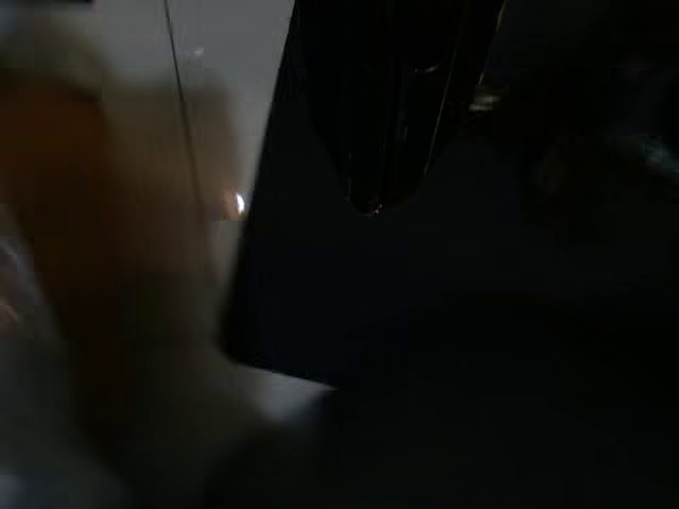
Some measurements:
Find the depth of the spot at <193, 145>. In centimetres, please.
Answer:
63.7 centimeters
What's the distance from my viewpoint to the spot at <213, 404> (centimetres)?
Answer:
81.4 centimeters
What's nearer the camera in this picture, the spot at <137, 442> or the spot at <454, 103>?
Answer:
The spot at <454, 103>
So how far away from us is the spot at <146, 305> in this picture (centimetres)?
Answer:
76.7 centimeters
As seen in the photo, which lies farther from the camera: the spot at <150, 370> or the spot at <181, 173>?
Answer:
The spot at <150, 370>
